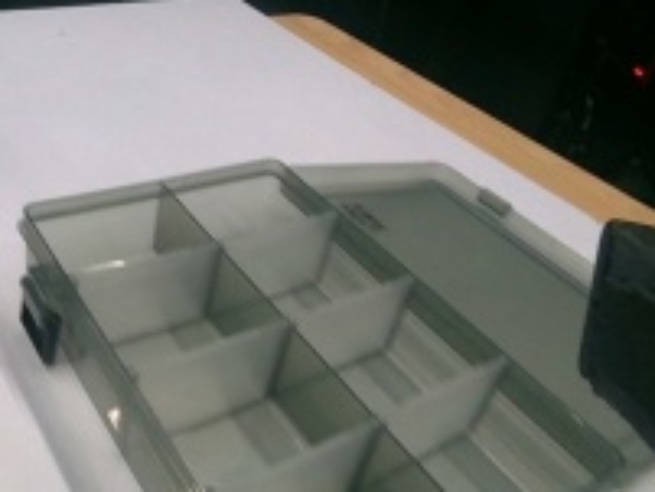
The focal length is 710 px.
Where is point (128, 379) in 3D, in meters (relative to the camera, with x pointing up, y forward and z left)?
(-0.042, 0.216, 0.062)

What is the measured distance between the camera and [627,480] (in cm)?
25.0

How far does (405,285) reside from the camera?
0.955 ft

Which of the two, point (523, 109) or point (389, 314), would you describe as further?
point (523, 109)

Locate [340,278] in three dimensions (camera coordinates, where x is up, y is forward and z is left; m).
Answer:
(-0.015, 0.338, -0.005)

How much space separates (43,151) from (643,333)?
35.7 centimetres

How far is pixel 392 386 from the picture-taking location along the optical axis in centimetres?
29.8

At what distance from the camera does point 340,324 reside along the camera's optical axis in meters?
0.278

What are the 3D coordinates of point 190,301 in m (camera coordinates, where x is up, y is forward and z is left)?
(-0.023, 0.290, 0.057)

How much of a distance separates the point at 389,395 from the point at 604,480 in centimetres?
8.5

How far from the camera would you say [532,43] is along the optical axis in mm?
1564

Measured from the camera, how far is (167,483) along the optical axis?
206 mm

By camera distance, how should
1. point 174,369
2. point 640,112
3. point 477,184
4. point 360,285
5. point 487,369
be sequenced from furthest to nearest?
point 640,112
point 477,184
point 360,285
point 487,369
point 174,369

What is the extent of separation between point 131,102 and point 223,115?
0.202 feet

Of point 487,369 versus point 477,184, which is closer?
point 487,369

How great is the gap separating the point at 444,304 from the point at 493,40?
4.690ft

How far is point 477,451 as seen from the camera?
28.3 centimetres

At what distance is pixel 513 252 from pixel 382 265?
0.405 ft

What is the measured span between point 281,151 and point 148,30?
20.2 centimetres

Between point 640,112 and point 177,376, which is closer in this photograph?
point 177,376

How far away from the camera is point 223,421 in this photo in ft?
0.864

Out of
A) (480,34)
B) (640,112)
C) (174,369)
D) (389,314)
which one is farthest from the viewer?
(640,112)

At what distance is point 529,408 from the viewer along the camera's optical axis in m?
0.264
